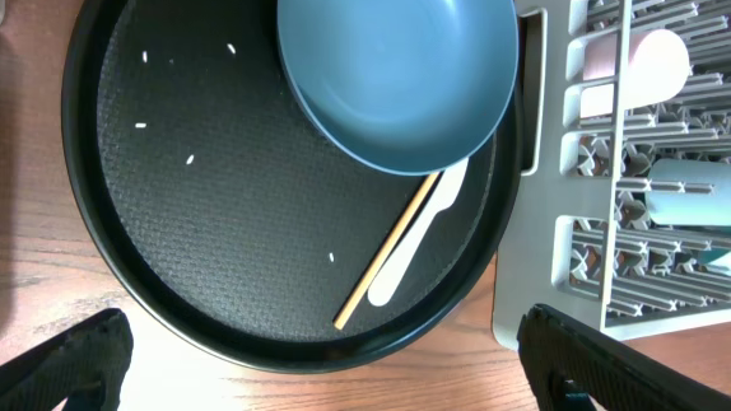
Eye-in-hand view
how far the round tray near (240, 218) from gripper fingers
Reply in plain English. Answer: Estimated at 204 millimetres.
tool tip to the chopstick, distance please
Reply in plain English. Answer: My estimate: 244 millimetres.
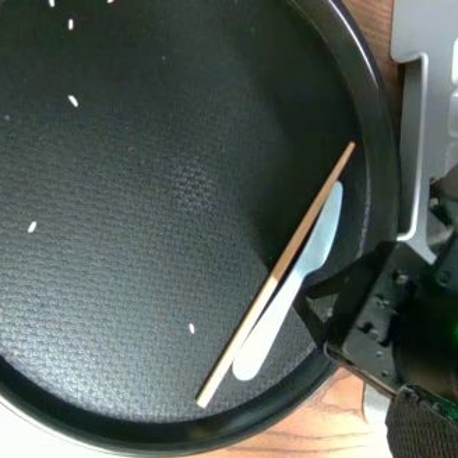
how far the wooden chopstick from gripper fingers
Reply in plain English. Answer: Estimated at 264 millimetres.
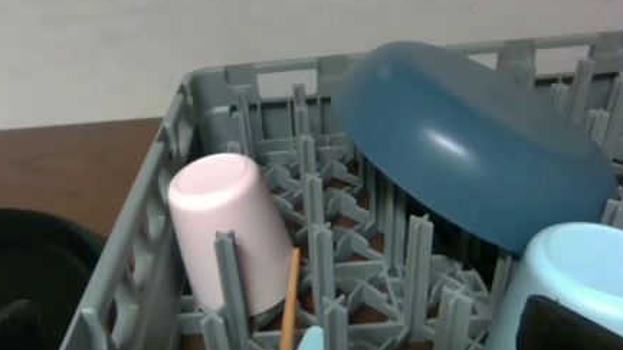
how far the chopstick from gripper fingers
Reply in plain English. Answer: Estimated at 165 millimetres.
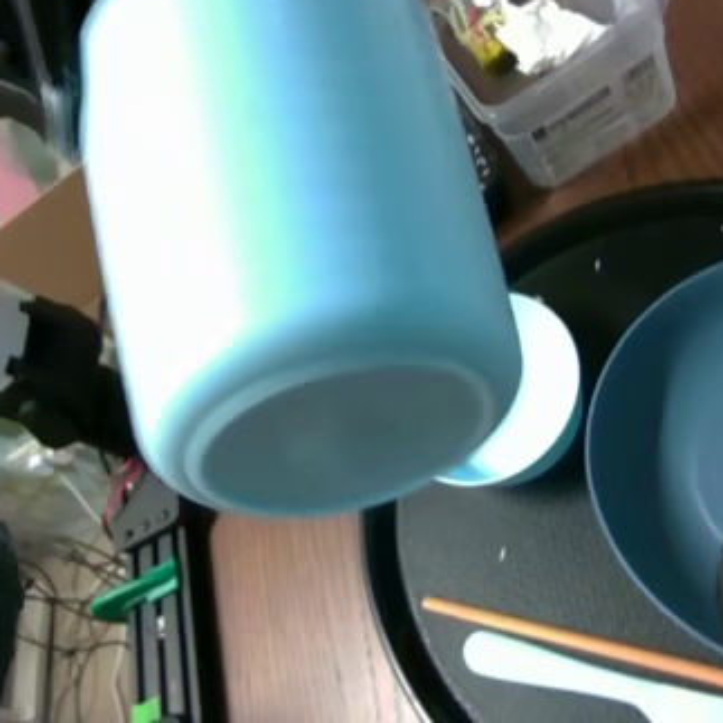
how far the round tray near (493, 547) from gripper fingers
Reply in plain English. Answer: Estimated at 352 millimetres.
